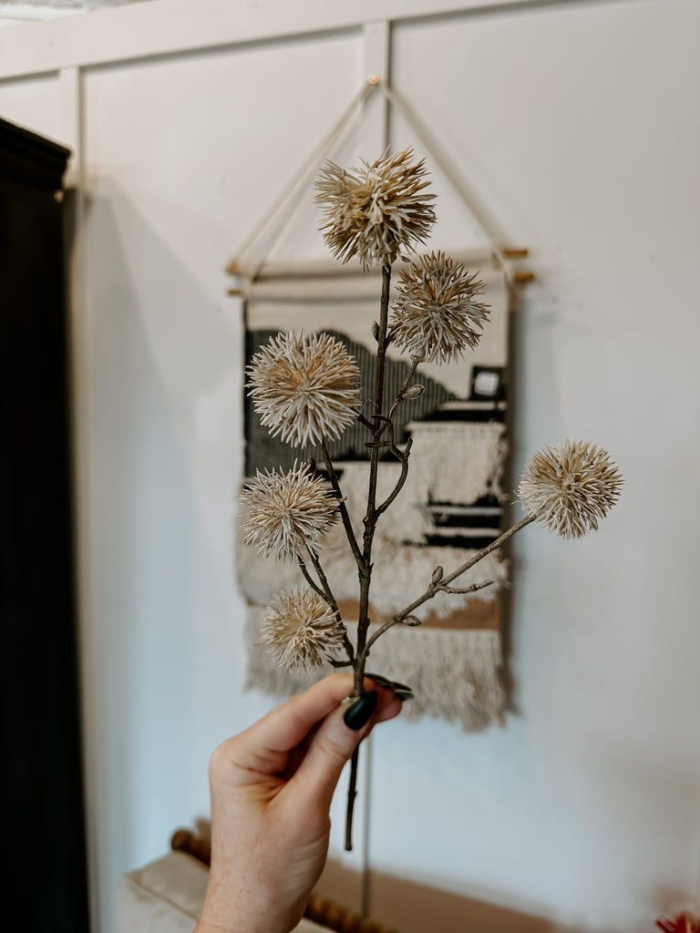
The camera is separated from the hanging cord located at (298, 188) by 97 cm.
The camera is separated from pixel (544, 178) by 89 cm.
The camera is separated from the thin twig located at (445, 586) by 50 cm.
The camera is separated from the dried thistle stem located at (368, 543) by 50 cm.
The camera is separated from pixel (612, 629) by 91 cm.
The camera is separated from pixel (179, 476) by 107 cm.
